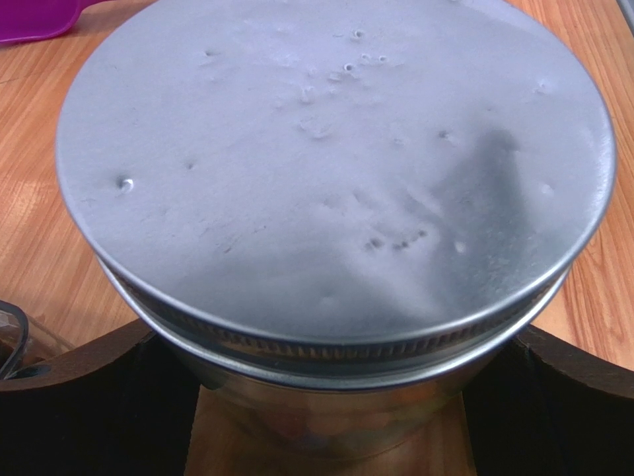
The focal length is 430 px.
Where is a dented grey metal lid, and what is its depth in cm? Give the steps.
Position in the image: (337, 157)
Opposite edges: (58, 172), (613, 172)
Apparent size = 613 - 58 = 555 px
Actual size ≈ 7.6 cm
Depth = focal length * actual size / apparent size = 430 * 7.6 / 555 = 5.9 cm
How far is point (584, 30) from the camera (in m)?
0.24
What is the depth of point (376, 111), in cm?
6.5
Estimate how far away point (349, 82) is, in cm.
6.8
